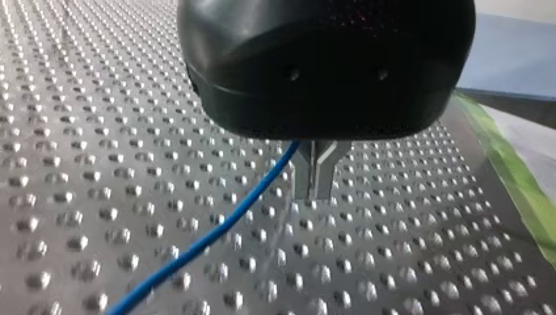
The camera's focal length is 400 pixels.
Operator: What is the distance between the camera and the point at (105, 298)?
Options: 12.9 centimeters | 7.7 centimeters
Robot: 12.9 centimeters
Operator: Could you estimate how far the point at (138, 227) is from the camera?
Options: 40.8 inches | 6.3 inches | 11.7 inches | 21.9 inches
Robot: 6.3 inches
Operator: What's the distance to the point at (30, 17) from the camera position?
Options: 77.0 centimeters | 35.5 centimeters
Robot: 35.5 centimeters
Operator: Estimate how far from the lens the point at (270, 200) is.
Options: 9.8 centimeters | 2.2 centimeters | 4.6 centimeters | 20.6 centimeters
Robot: 20.6 centimeters
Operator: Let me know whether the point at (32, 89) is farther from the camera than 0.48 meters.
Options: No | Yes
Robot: No
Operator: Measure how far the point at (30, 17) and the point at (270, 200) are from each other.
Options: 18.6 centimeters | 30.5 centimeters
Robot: 30.5 centimeters
